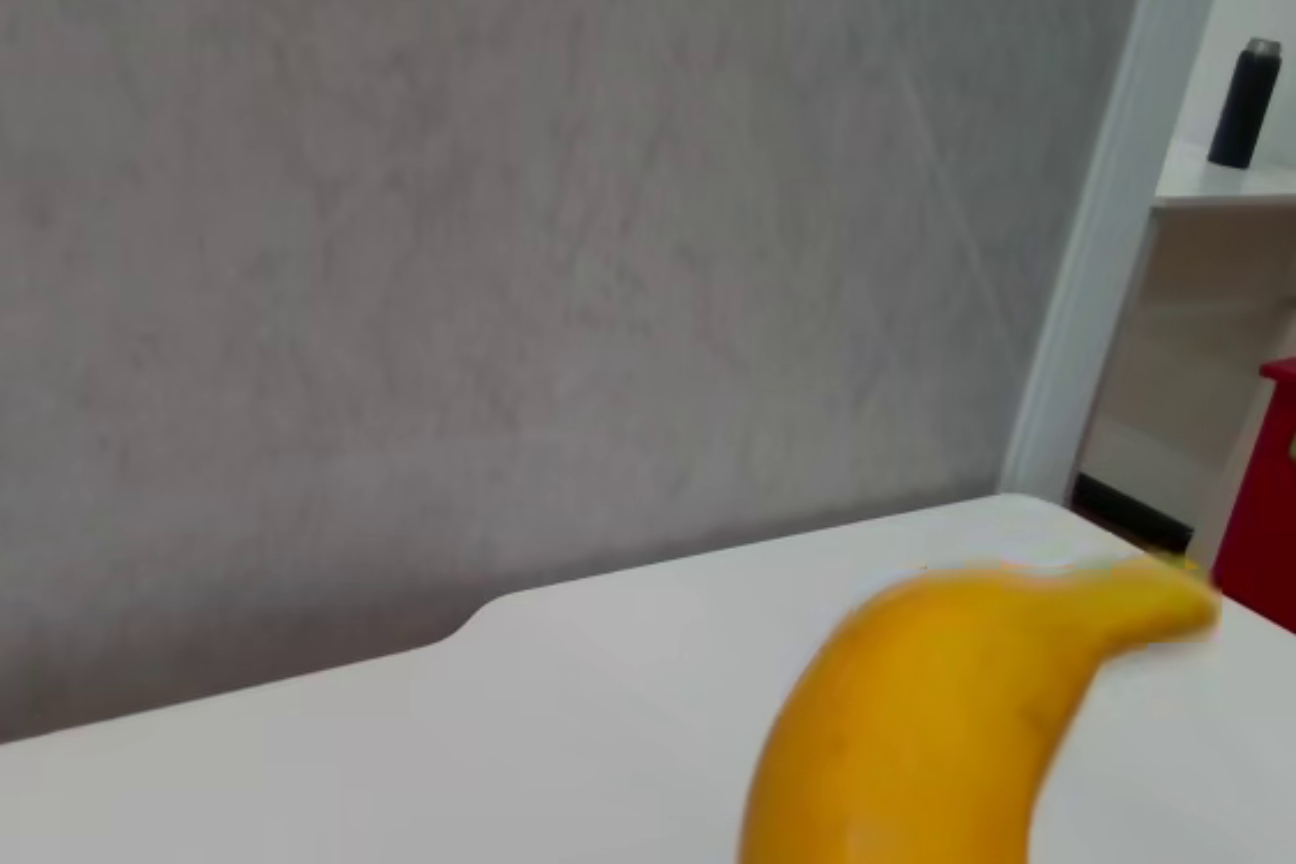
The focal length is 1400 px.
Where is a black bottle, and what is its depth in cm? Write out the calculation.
Location: (1248, 102)
Edges: (1227, 165), (1266, 40)
Apparent span = sqrt((1266 - 1227)^2 + (165 - 40)^2) = 131 px
Real span: about 13.4 cm
Distance from the camera = focal length * real span / apparent span = 1400 * 13.4 / 131 = 143.2 cm
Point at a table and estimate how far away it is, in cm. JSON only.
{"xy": [400, 752], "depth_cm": 51.2}
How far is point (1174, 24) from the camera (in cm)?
73.2
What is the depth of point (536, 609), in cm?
61.5
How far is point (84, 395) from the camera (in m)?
0.489
